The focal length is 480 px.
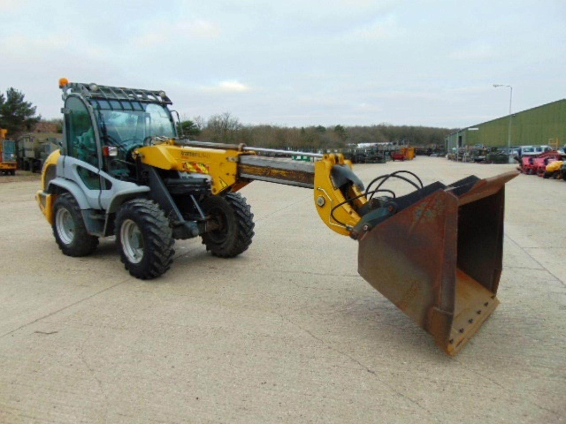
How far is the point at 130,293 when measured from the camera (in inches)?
215

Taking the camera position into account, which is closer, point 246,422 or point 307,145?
point 246,422

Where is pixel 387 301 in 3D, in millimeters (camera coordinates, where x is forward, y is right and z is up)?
(5266, 1158, -988)

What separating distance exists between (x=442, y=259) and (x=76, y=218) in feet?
17.2

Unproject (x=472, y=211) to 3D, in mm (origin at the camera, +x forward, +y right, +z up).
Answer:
(4770, 1899, 4)

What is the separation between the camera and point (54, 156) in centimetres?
762

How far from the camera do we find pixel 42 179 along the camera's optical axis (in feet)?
26.1

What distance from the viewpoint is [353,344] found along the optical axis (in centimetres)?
412

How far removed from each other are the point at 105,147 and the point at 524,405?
558 cm

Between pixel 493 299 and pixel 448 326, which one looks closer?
pixel 448 326

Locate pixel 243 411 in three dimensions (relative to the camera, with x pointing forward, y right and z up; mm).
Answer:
(3131, -261, -1318)

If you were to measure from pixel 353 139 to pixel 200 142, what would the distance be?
74184 mm

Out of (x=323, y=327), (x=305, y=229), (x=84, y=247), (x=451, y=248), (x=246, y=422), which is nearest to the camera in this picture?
(x=246, y=422)

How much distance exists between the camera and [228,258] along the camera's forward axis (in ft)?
23.1

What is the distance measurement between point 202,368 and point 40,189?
60.7 feet

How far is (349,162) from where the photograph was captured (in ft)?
16.4

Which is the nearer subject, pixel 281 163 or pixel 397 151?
pixel 281 163

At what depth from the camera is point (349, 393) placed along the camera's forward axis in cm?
333

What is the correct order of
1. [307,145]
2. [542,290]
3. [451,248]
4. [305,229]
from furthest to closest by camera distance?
1. [307,145]
2. [305,229]
3. [542,290]
4. [451,248]

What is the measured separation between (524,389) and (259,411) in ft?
6.21

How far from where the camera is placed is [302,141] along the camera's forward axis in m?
45.9

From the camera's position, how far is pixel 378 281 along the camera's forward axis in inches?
161

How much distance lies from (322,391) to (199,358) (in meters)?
1.08
